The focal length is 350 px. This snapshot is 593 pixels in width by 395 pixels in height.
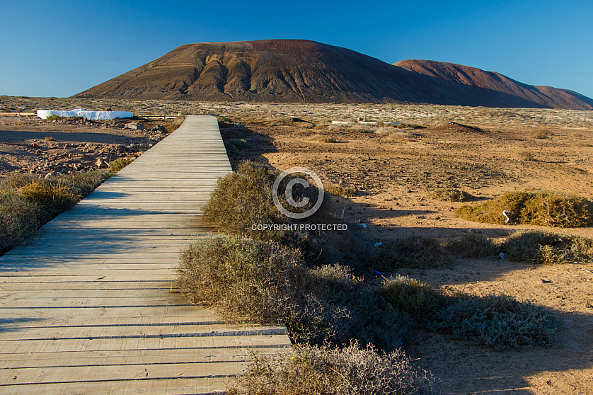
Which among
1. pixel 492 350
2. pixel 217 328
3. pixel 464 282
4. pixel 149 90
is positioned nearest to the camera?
pixel 217 328

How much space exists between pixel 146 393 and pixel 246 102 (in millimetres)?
63712

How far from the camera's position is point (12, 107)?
33408mm

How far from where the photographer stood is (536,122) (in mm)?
32548

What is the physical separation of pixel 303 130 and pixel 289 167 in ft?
34.9

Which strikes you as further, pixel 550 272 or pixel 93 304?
pixel 550 272

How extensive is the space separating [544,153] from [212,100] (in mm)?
64498

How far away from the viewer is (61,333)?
2117mm

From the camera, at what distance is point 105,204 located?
4.64m

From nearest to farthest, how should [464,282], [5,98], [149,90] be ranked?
[464,282] → [5,98] → [149,90]

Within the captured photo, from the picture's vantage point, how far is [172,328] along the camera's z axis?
2.19m

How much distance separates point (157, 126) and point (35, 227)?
15.0 m

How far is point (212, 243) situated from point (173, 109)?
36.9 metres

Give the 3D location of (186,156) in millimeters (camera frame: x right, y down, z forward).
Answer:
(-2564, -949, 8179)

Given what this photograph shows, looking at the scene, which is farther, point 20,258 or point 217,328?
point 20,258

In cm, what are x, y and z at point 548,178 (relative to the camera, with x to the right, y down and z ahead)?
(756, -56, 1039)

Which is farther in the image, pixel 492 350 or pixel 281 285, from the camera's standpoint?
pixel 492 350

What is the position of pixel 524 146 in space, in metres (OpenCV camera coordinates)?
(11.20, -2.53, 17.10)

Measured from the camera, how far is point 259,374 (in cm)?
166

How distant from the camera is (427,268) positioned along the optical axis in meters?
4.70

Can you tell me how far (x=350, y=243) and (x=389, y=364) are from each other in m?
3.23

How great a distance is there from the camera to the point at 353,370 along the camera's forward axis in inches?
63.2

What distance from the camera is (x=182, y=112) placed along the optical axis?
31.4m
